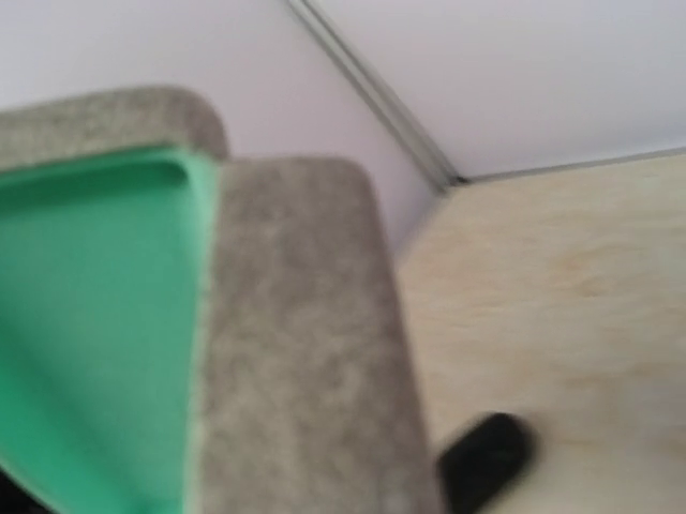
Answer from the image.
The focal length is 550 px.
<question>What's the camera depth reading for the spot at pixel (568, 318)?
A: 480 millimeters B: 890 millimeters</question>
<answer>A</answer>
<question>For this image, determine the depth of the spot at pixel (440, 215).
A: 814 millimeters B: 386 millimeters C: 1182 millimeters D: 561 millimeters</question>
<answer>A</answer>
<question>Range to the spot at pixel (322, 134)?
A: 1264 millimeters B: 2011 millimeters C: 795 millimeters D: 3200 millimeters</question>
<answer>C</answer>
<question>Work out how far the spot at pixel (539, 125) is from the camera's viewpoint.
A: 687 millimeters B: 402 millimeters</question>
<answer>A</answer>
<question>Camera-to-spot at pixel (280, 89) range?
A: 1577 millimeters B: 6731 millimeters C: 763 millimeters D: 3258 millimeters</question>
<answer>C</answer>
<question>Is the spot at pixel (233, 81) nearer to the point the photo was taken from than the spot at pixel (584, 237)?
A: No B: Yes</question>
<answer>A</answer>
